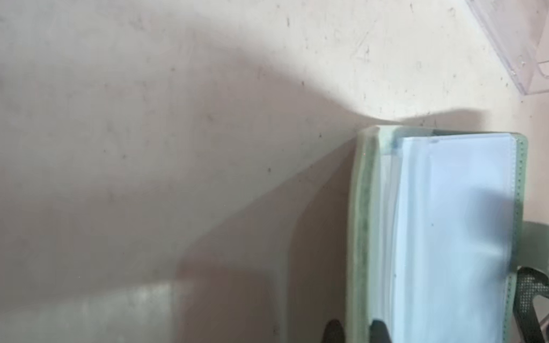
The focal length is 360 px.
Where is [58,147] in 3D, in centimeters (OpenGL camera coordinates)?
(-4.0, 0.5, -8.0)

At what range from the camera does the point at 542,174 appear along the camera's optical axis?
0.22 metres

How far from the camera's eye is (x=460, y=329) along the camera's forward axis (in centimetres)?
13.7

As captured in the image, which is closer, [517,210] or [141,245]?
[141,245]

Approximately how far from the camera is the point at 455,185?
0.414ft

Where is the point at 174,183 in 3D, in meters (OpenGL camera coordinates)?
(-0.022, -0.002, -0.093)

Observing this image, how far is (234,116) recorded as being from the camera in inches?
3.80

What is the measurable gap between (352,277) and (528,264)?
116 millimetres

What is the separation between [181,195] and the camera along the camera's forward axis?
0.308 ft

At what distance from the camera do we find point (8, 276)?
8.1 cm

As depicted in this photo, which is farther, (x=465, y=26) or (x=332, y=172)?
(x=465, y=26)

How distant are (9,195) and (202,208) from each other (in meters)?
0.04

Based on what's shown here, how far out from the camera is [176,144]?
91 millimetres

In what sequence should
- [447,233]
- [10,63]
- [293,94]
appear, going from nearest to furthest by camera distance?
[10,63]
[293,94]
[447,233]

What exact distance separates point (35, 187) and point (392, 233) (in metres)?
0.09

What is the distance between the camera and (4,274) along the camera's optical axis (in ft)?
0.26

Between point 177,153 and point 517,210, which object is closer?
point 177,153

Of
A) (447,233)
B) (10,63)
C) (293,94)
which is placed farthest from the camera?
(447,233)

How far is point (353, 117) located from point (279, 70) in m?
0.03

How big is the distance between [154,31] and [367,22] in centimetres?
6.7

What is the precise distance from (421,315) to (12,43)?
13.3 cm

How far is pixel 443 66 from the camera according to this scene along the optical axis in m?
0.14

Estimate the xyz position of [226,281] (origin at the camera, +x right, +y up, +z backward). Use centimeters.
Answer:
(-1.1, -2.7, -10.4)
